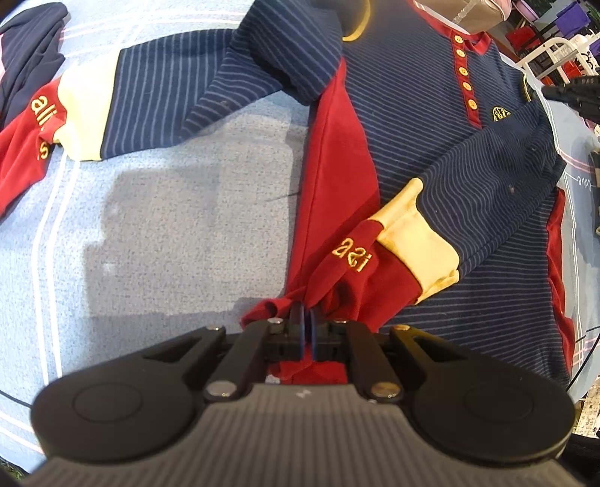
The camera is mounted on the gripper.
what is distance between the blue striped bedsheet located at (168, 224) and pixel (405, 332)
Approx. 13.7 cm
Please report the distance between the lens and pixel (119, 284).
Approx. 13.6 cm
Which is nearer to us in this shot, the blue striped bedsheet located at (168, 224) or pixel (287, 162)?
The blue striped bedsheet located at (168, 224)
